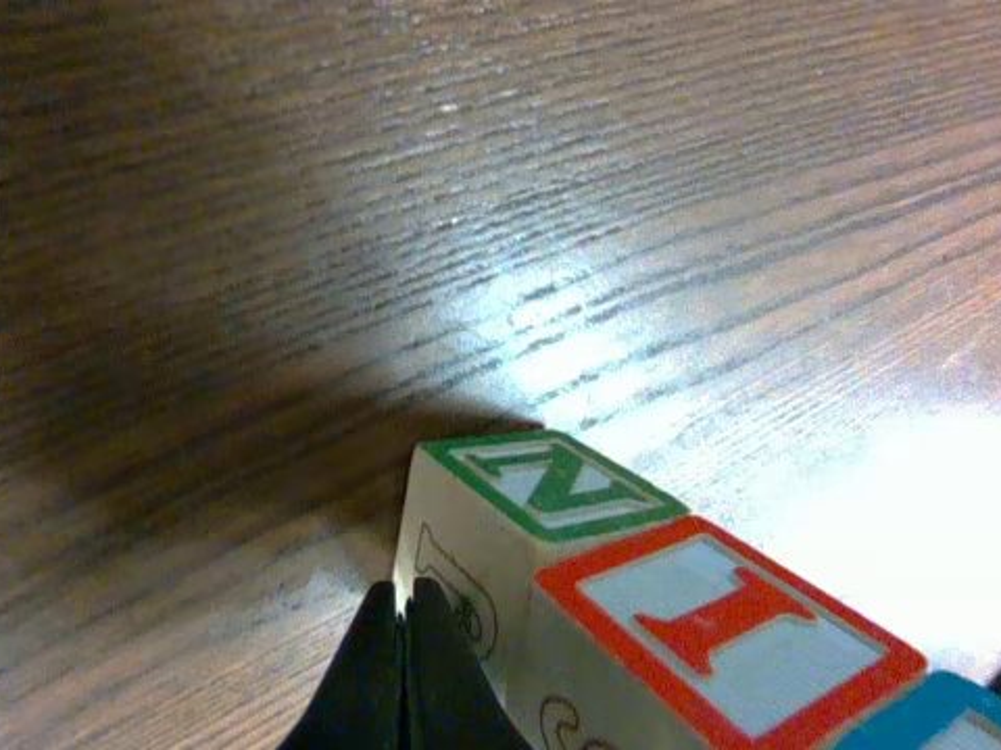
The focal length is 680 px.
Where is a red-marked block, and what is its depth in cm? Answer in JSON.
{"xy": [697, 653], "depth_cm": 6.8}
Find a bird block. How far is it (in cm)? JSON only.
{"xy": [518, 498], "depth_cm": 9.2}
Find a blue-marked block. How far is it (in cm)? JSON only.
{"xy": [947, 717], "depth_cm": 6.2}
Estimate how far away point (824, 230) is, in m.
0.15
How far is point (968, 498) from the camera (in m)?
0.26
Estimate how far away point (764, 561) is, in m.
0.09
